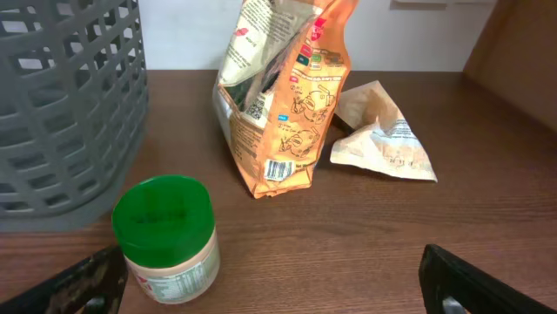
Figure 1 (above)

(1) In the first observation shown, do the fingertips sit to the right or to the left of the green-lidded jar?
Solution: right
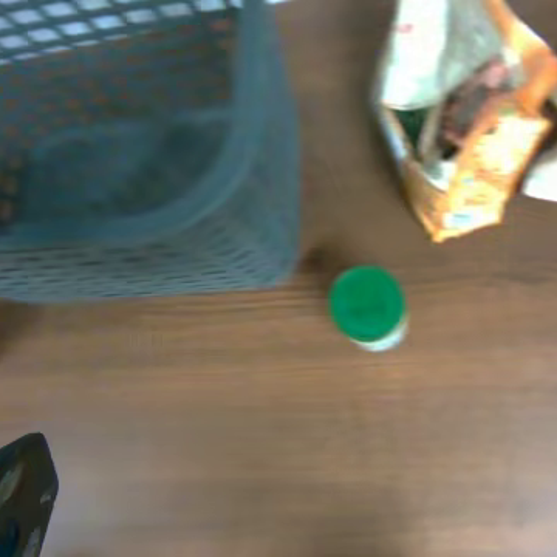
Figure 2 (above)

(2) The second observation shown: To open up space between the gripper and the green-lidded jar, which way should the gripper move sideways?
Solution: left
